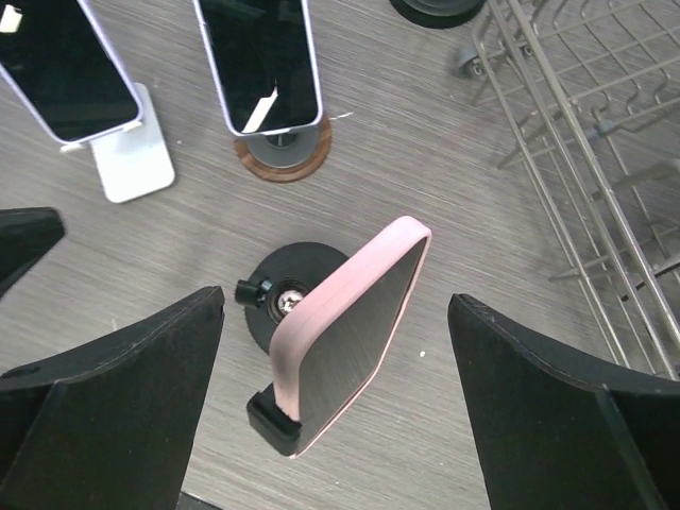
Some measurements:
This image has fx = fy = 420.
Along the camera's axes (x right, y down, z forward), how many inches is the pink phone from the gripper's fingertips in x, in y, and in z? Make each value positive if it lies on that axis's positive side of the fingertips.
(0.0, 0.5, -0.4)
